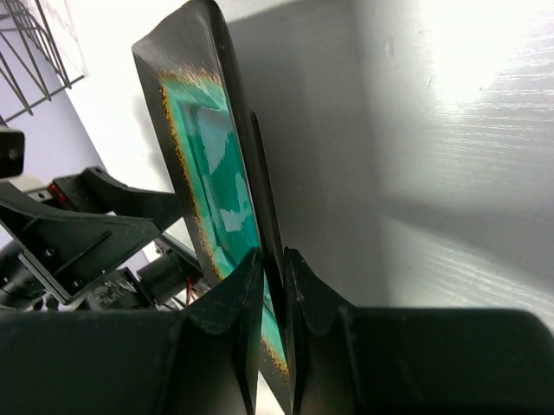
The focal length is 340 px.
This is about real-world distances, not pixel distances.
line length the spot at (361,169) to the spot at (112,197)	0.281 m
the spot at (33,192) camera range	0.282 m
depth of the spot at (19,74)	0.572 m
